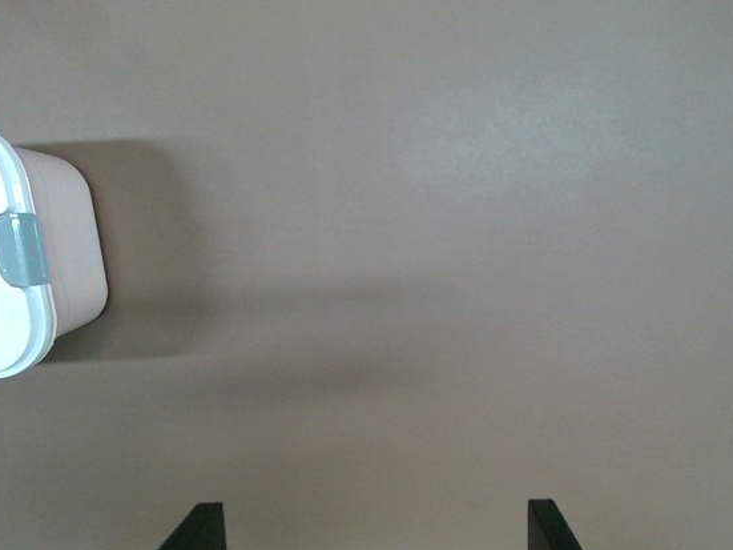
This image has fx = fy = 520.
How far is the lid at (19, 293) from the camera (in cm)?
48.8
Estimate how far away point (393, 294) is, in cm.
60.8
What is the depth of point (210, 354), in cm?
63.4
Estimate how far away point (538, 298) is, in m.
0.603
